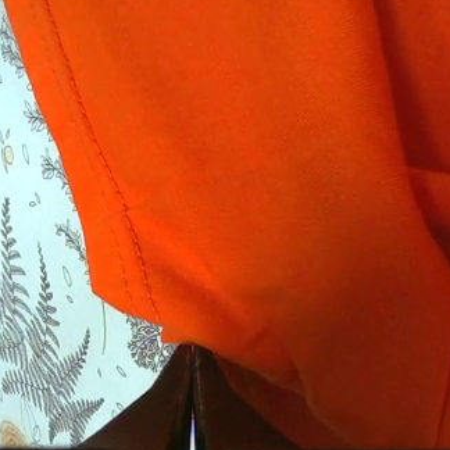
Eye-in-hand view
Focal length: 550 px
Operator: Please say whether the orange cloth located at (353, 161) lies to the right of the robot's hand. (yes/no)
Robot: yes
